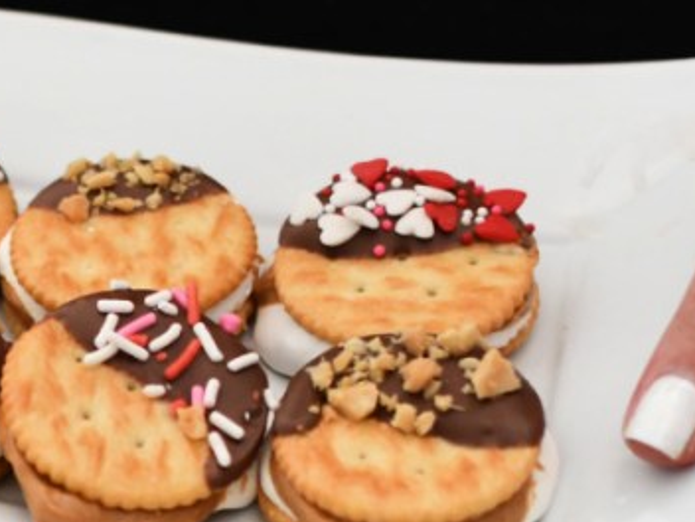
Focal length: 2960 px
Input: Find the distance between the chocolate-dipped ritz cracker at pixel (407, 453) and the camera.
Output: 50.7 cm
